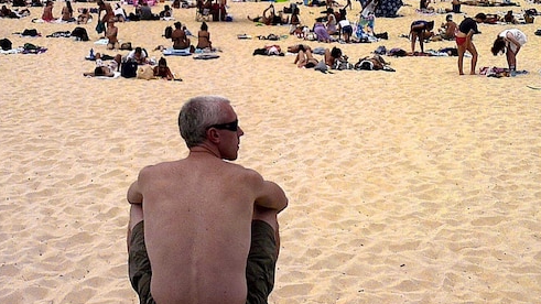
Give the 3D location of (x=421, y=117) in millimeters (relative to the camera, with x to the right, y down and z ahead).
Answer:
(2163, -511, 9744)

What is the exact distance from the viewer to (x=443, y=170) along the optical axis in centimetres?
742

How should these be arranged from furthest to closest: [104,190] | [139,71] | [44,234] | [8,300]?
[139,71], [104,190], [44,234], [8,300]

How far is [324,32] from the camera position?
17370mm

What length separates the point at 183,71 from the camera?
1335 cm

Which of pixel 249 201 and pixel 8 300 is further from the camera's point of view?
pixel 8 300

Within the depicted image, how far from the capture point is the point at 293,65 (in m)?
13.9

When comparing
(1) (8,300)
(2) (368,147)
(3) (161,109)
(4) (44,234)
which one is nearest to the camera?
(1) (8,300)

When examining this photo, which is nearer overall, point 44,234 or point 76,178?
point 44,234

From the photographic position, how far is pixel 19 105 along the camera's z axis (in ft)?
32.3

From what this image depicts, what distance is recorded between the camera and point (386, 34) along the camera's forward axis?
1799 cm

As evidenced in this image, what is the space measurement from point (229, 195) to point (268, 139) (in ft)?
18.7

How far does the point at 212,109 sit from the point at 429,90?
9.22m

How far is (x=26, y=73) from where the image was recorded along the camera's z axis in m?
12.3

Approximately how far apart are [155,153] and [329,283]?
11.5 ft

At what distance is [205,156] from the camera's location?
2.92 m

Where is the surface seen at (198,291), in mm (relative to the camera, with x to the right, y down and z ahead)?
(-294, 566, 2703)

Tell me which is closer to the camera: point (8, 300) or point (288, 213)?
point (8, 300)

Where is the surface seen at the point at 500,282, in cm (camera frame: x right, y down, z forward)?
(164, 93, 500)

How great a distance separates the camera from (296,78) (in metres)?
12.6

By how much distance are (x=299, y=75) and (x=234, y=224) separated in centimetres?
1032

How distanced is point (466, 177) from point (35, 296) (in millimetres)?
4615

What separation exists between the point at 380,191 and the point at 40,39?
12484 mm
